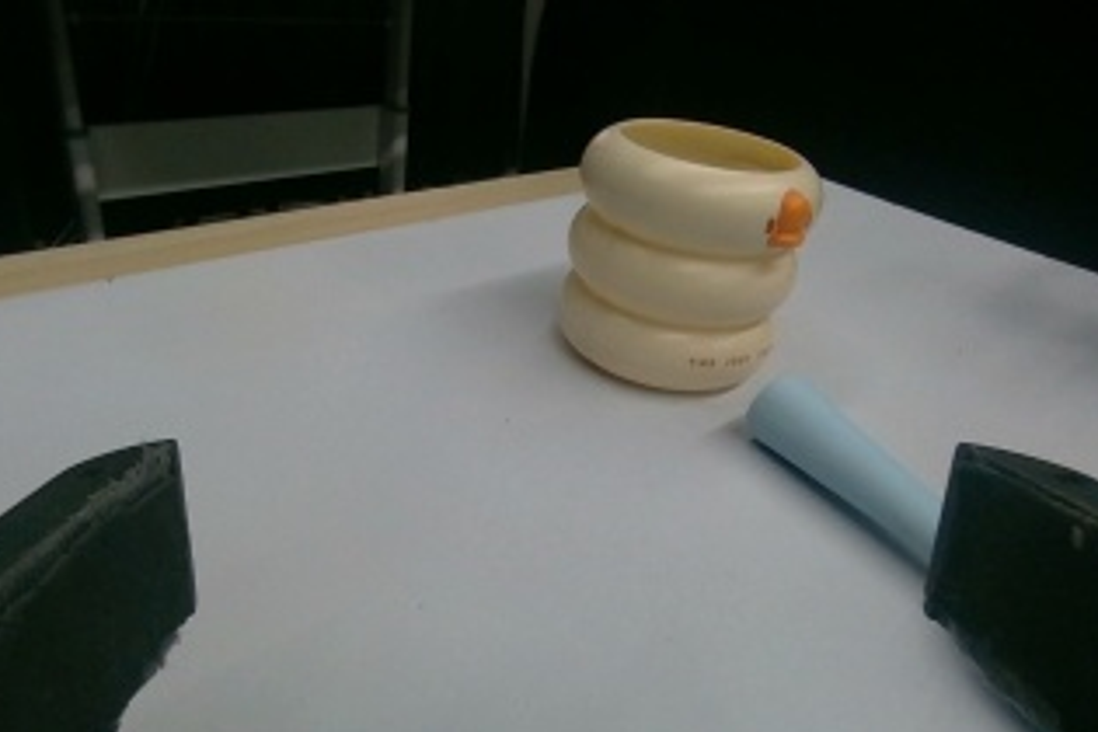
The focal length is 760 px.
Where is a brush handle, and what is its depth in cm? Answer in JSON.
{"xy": [803, 427], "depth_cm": 29.4}
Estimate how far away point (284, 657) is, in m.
0.206
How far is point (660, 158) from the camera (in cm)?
29.7
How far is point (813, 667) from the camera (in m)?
0.226
